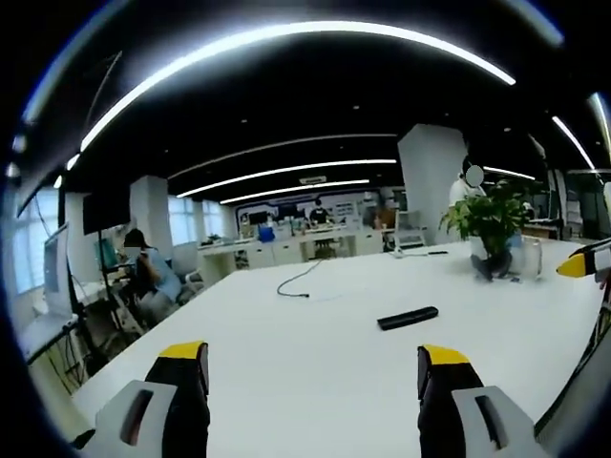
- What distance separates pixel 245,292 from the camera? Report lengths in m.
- 0.764 meters
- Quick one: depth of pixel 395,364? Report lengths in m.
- 0.271 meters
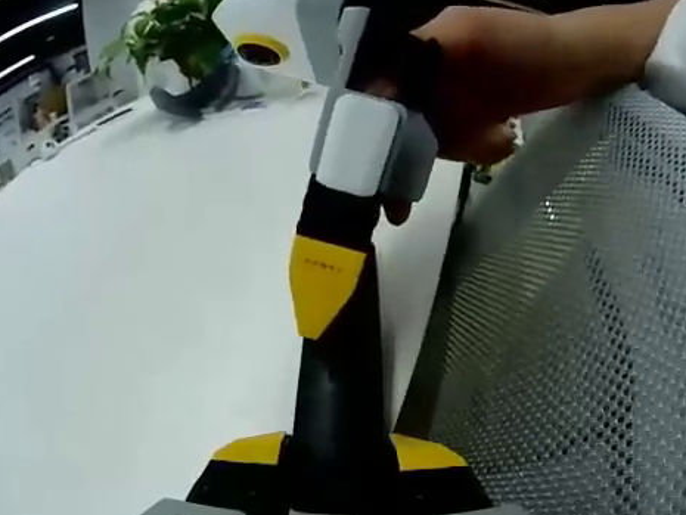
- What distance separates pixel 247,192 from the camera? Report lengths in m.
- 0.269 meters
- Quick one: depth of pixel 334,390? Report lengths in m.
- 0.111 meters
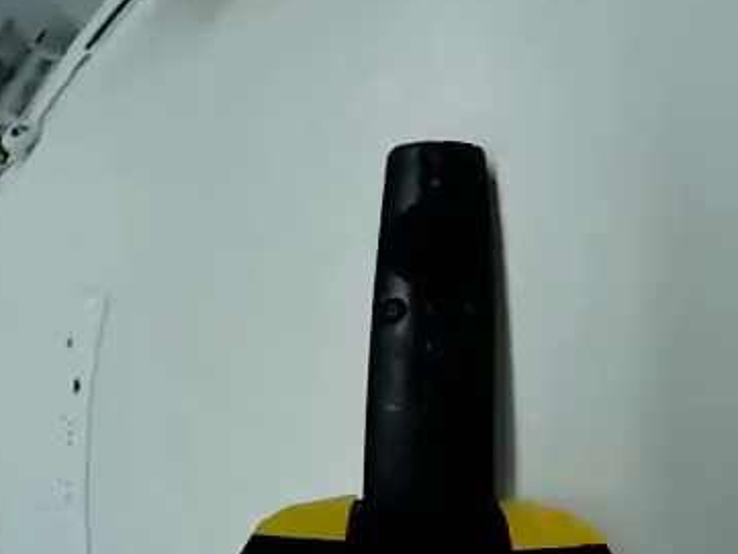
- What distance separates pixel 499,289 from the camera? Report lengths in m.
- 0.145 meters
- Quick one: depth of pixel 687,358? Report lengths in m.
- 0.110 meters
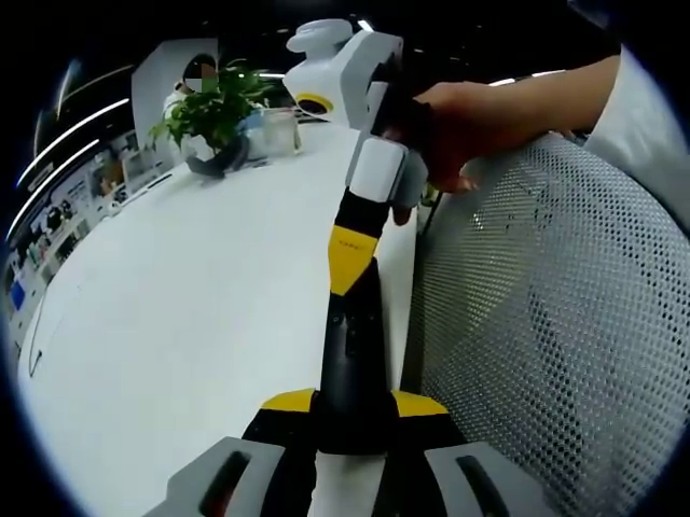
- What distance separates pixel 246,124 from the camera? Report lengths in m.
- 0.446 meters
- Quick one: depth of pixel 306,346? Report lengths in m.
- 0.147 meters
